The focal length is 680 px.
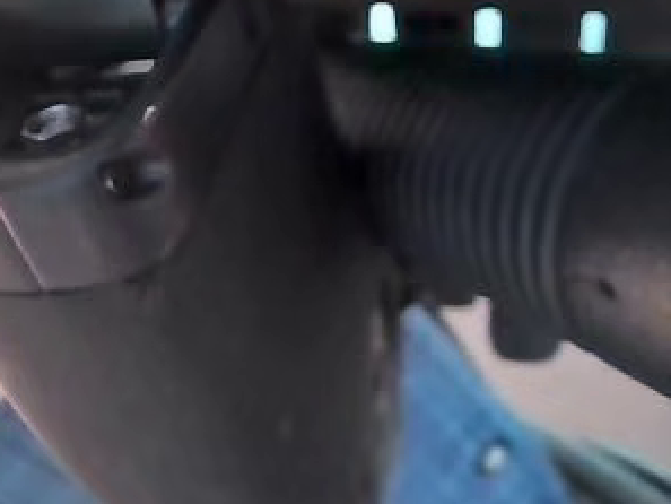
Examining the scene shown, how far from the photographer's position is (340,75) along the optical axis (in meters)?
0.095

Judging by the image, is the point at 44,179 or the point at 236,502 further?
the point at 236,502

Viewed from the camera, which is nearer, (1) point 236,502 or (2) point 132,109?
(2) point 132,109

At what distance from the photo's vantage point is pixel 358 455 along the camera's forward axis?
0.097 metres

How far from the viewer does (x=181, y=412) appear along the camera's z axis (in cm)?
8.0

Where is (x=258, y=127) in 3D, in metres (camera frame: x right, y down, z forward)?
(-0.008, -0.013, 0.071)

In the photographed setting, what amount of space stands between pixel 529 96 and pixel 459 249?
0.020 m

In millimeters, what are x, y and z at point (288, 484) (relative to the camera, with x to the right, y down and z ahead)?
(-6, 30, 91)

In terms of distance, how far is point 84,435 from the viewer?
0.083 metres

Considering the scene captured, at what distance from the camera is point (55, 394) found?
0.263 feet

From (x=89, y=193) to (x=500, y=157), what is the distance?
42 mm

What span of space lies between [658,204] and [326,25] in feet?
0.165

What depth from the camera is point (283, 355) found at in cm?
8.2

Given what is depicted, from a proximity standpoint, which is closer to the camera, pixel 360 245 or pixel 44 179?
pixel 44 179

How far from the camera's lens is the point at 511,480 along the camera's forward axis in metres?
0.222

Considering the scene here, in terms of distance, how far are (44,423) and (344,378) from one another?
0.034 meters

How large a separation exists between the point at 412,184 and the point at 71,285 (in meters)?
0.039

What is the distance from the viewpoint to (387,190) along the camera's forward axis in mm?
87

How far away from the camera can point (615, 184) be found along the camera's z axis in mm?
67

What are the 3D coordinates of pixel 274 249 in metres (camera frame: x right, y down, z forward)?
(-0.006, 0.000, 0.076)
